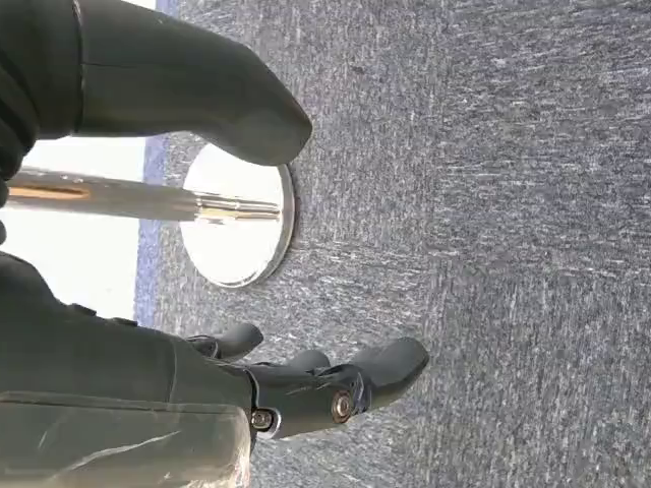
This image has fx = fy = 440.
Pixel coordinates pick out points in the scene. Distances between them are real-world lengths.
Point x=540, y=328 lies at a distance from point x=624, y=242 of about 13.0 cm.
Checking point x=358, y=45 against point x=534, y=100, the one with less depth is point x=534, y=100.
Seen from the camera, point x=540, y=328 lies at a depth of 52.6 cm.
Point x=624, y=242 is at a depth of 47.5 cm.
